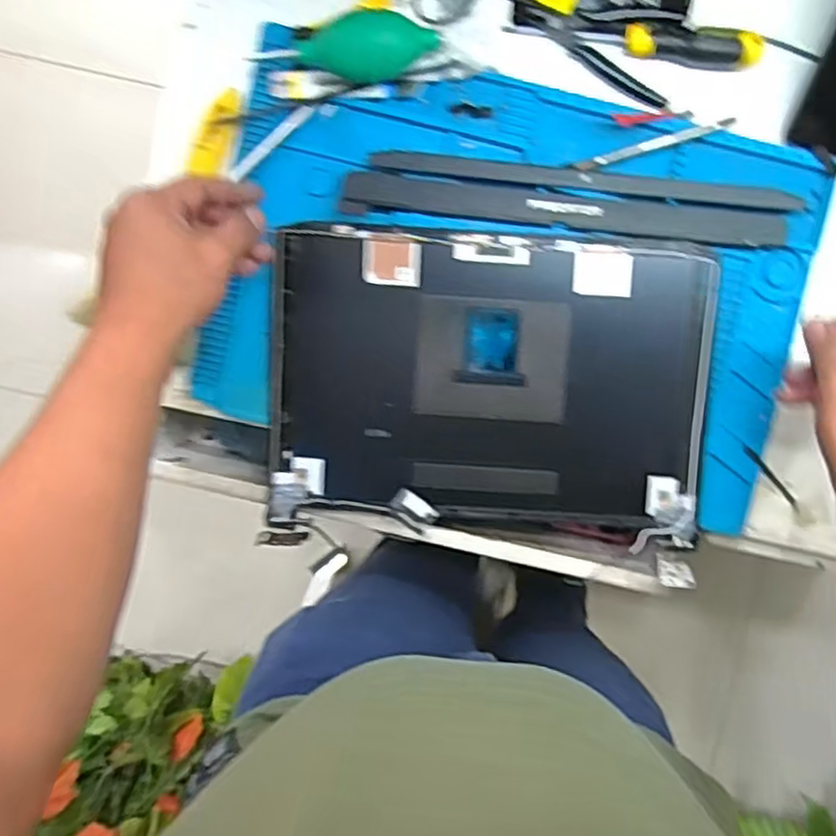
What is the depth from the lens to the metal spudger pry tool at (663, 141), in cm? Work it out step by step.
Edges: (575, 169), (735, 121)
Actual span parallel to the image plane ≈ 13.1 cm
Span in pixels = √((735 - 575)² + (169 - 121)²) = 167 px
Focal length ≈ 710 px
Depth = focal length · actual span / span in pixels = 710 · 13.1 / 167 = 55.7 cm
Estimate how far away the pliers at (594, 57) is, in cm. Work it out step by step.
Edges: (512, 2), (669, 103)
Actual span parallel to the image plane ≈ 14.7 cm
Span in pixels = √((669 - 512)² + (103 - 2)²) = 187 px
Depth = focal length · actual span / span in pixels = 710 · 14.7 / 187 = 55.8 cm
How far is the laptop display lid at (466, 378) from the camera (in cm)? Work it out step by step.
Edges: (269, 367), (707, 389)
Actual span parallel to the image plane ≈ 35.7 cm
Span in pixels = √((707 - 269)² + (389 - 367)²) = 439 px
Depth = focal length · actual span / span in pixels = 710 · 35.7 / 439 = 57.7 cm
